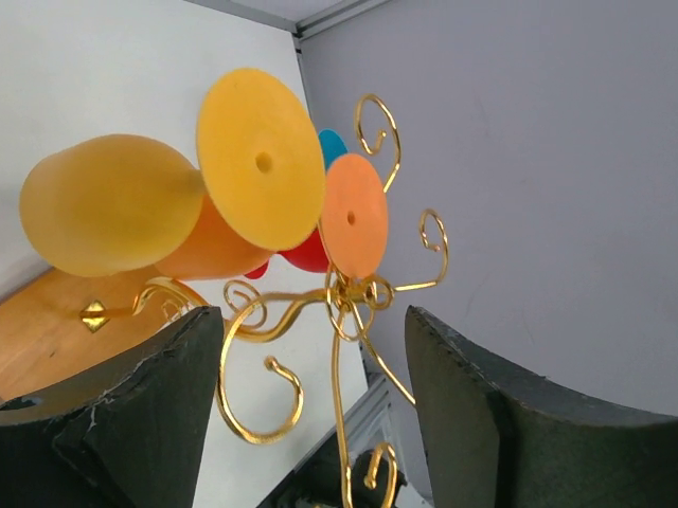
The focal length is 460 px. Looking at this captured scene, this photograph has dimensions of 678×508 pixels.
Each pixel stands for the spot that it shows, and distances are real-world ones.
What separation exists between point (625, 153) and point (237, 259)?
636 mm

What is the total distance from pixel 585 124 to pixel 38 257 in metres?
0.75

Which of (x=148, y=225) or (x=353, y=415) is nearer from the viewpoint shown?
(x=148, y=225)

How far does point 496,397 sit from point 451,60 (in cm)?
79.9

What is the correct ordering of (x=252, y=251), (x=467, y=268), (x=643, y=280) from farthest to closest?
(x=467, y=268) > (x=643, y=280) > (x=252, y=251)

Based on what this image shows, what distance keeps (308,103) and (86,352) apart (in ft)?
2.13

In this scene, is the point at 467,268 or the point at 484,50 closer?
the point at 484,50

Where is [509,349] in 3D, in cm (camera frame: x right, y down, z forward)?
(30.7, 17.4, 84.2)

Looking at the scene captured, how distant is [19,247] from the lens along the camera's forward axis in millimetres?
411

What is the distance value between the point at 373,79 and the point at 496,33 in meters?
0.22

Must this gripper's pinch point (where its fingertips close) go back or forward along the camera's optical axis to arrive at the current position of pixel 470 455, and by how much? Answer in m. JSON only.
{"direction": "back", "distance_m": 0.064}

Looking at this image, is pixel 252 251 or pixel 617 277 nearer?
pixel 252 251

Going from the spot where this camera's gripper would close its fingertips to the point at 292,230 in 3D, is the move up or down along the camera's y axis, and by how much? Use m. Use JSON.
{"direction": "up", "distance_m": 0.030}

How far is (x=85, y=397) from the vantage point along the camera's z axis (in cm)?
7.3

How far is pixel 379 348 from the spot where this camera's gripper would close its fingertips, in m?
0.85

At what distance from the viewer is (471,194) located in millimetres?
811

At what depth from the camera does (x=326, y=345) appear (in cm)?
82.2

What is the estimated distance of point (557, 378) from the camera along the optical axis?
813mm

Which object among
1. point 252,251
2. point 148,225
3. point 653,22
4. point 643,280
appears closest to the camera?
point 148,225

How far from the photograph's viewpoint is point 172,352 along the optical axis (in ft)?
0.32

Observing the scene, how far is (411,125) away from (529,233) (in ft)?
0.91

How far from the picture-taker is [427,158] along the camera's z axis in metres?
0.83

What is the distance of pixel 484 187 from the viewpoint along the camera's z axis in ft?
2.62

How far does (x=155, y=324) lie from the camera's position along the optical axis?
502mm

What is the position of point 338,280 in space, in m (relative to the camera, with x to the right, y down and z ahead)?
(-0.001, 0.016, 0.271)

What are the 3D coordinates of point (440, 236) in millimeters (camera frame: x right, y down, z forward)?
(185, -32, 854)

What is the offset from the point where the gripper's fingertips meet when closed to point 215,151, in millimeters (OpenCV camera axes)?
(-38, -59, 23)
